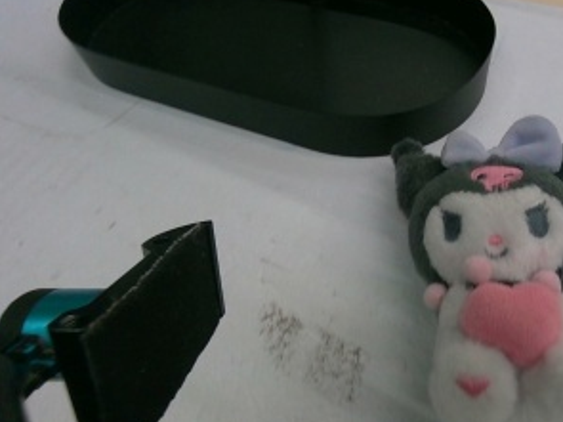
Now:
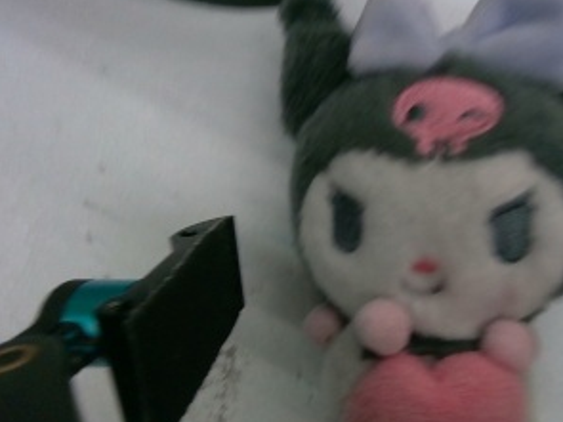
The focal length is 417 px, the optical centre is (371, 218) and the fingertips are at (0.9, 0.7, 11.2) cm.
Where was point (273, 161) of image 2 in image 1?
[382, 235]
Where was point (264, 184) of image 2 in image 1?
[377, 247]
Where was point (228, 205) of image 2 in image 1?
[354, 259]
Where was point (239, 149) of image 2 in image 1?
[359, 229]
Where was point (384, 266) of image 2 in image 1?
[475, 240]
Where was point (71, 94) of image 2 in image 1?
[257, 201]
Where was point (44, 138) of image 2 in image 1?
[239, 224]
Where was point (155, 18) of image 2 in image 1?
[309, 162]
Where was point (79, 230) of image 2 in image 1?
[256, 275]
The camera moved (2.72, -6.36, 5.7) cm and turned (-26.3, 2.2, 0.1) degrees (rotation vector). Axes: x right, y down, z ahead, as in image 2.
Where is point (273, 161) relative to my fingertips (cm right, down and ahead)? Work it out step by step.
Same point in image 1: (382, 235)
Lens distortion: small
With the camera's turn undone = (382, 235) rotated by (26.3, -2.2, -0.1) degrees = (366, 33)
Disparity in y = 33 - 161 = -128 px
Pixels from centre = 33 - 218 = -185 px
Depth = (focal length * move down - pixels from centre * move ahead) / disparity = (417 * (-6.36) - (-185) * 5.7) / (-128) = (-2652.12 - (-1054.5)) / (-128) = -1597.62 / (-128) = 12.5 cm
Right of the camera = (x - centre x) * depth / focal length = (273 - 371) * 12.5 / 417 = -2.9 cm
Down from the camera = (y - centre y) * depth / focal length = (161 - 218) * 12.5 / 417 = -1.7 cm
From the fingertips = (right, down, depth) - fingertips = (-2.9, -1.7, 12.5) - (0.9, 0.7, 11.2) = (-3.8, -2.4, 1.3) cm
Between the fingers? no
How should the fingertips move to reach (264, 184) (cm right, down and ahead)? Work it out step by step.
Same point in image 1: (377, 247)
Lens distortion: small
With the camera's turn undone = (377, 247) rotated by (26.3, -2.2, -0.1) degrees = (360, 47)
Disparity in y = 47 - 184 = -137 px
Pixels from centre = 47 - 218 = -171 px
Depth = (focal length * move down - pixels from centre * move ahead) / disparity = (417 * (-6.36) - (-171) * 5.7) / (-137) = (-2652.12 - (-974.7)) / (-137) = -1677.42 / (-137) = 12.2 cm
Right of the camera = (x - centre x) * depth / focal length = (264 - 371) * 12.2 / 417 = -3.1 cm
Down from the camera = (y - centre y) * depth / focal length = (184 - 218) * 12.2 / 417 = -1.0 cm
From the fingertips = (right, down, depth) - fingertips = (-3.1, -1.0, 12.2) - (0.9, 0.7, 11.2) = (-4.0, -1.7, 1.0) cm
Between the fingers? no
